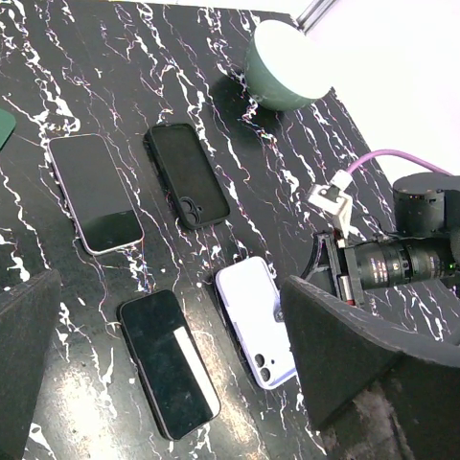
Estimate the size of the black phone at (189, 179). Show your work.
Real size ≈ 15.0 cm
Edges: (165, 124), (209, 223)
Size in the image = √((209 - 165)² + (223 - 124)²) = 108 px
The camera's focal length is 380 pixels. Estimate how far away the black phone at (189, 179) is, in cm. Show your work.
Depth = focal length · real size / size in the image = 380 · 15.0 / 108 = 52.8 cm
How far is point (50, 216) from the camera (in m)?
0.402
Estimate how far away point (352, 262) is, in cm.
41.3
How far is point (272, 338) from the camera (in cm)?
47.0
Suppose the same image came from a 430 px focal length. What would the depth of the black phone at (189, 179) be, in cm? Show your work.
Depth = focal length · real size / size in the image = 430 · 15.0 / 108 = 59.7 cm
